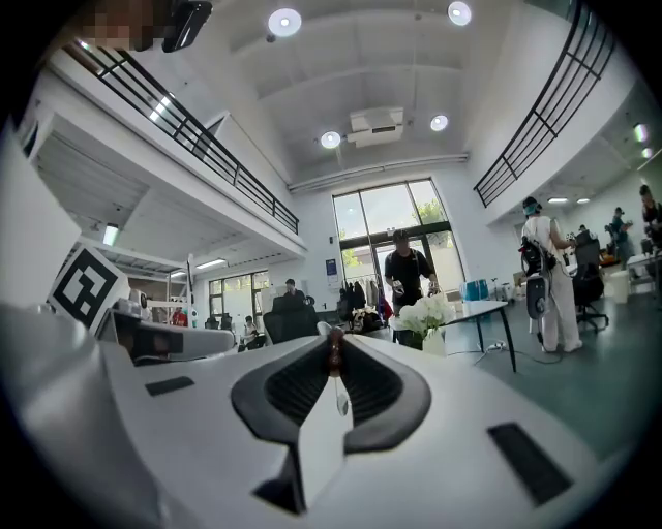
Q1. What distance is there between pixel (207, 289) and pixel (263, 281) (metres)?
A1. 2.67 m

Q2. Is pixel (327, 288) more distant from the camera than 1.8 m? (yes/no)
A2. yes

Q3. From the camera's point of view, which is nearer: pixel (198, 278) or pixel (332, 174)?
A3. pixel (332, 174)

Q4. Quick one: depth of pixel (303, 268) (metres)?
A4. 4.49 m

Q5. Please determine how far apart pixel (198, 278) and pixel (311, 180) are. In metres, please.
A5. 5.92 m

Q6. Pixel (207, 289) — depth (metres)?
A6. 5.04 m

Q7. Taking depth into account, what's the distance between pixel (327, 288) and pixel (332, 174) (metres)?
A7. 3.44 m

